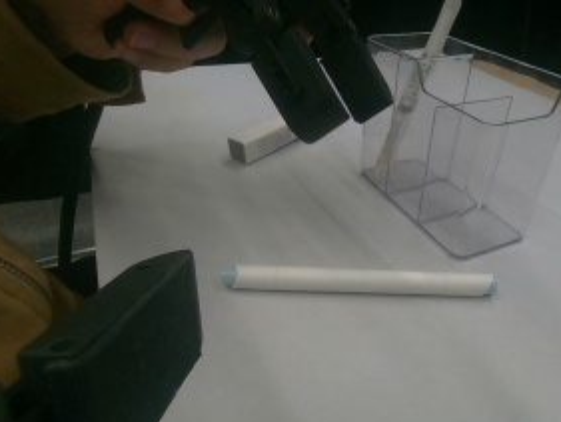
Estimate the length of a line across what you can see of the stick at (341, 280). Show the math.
True span ≈ 14.5 cm
Opposite edges: (224, 277), (495, 286)
Apparent span = √((495 − 224)² + (286 − 277)²) = 271 px
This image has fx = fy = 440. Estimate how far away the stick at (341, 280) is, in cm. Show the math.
Depth = focal length × true span / apparent span = 440 × 14.5 / 271 = 23.5 cm
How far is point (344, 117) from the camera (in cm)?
18.1
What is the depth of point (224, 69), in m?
0.551
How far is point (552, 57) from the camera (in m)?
1.533
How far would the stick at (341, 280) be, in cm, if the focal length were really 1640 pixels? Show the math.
Depth = focal length × true span / apparent span = 1640 × 14.5 / 271 = 87.7 cm
